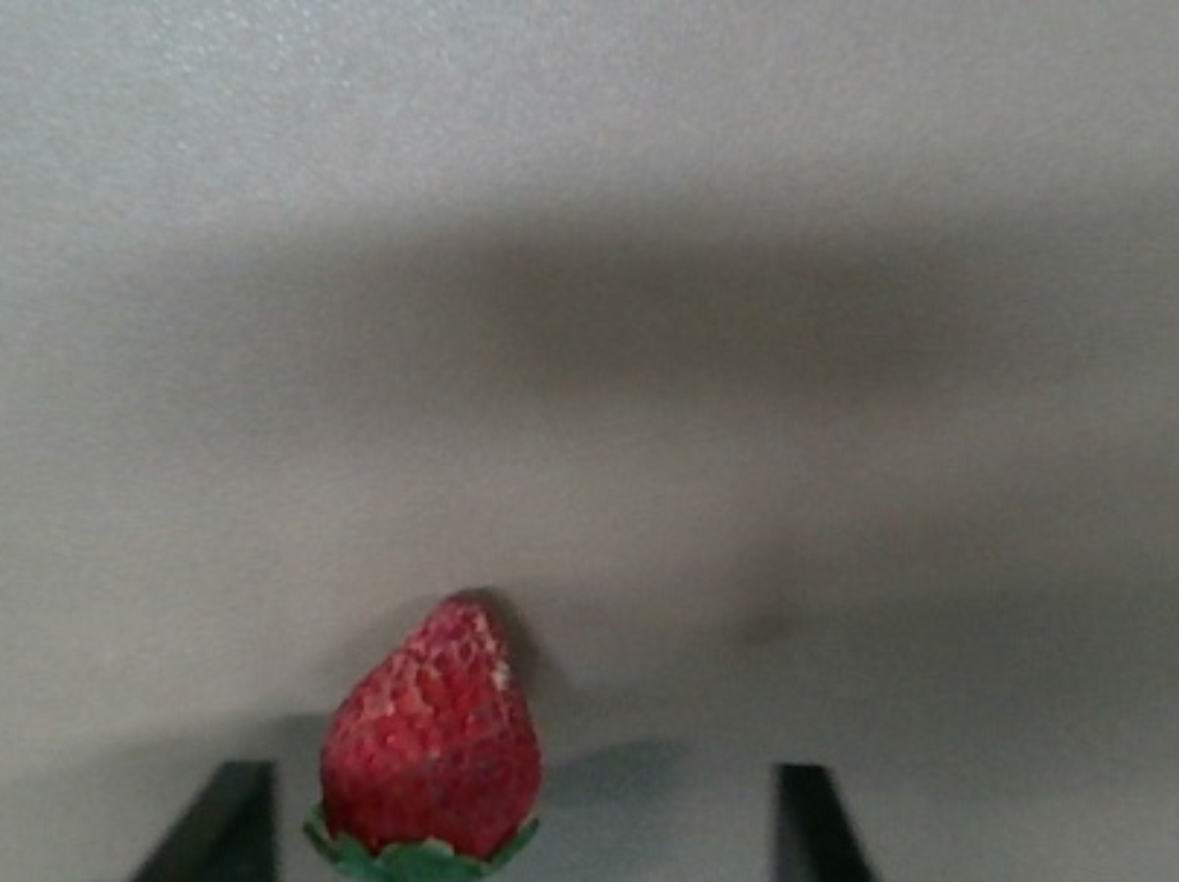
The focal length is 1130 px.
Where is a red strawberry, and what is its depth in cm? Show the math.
Pixel: (432, 746)
Edge pixels: (331, 722), (538, 754)
Size in pixels = √((538 - 331)² + (754 - 722)²) = 209 px
Physical size ≈ 2.8 cm
Distance = focal length · physical size / size in pixels = 1130 · 2.8 / 209 = 15.1 cm
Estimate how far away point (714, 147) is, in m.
0.15
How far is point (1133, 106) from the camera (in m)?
0.15
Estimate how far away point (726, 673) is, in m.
0.16
